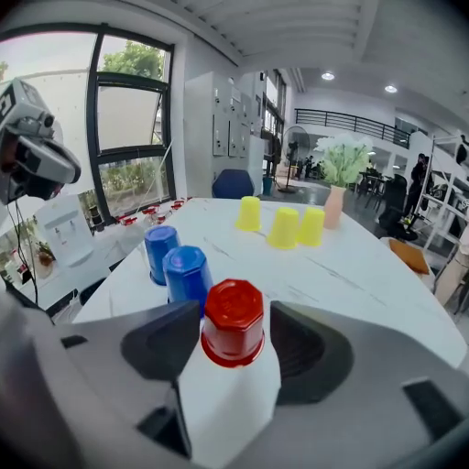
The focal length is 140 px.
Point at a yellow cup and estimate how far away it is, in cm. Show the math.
Pixel: (282, 234)
Edges: (279, 247), (292, 209)
Size in the image = sqrt((292 - 279)^2 + (247 - 209)^2) = 40 px
Actual size: about 8.8 cm
Distance from the camera = focal length * actual size / size in the image = 140 * 8.8 / 40 = 30.8 cm
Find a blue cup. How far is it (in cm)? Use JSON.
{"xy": [160, 240], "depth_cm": 17.7}
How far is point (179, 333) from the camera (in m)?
0.076
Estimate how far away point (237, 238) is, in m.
0.332
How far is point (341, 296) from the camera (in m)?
0.181
